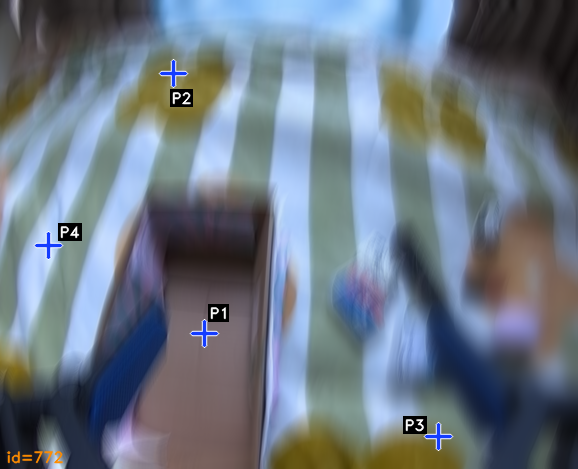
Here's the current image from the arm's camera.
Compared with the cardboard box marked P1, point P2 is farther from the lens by 11 inches.
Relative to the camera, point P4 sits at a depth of 17 inches.
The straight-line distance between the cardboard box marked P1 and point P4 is 13 inches.
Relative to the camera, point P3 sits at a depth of 12 inches.
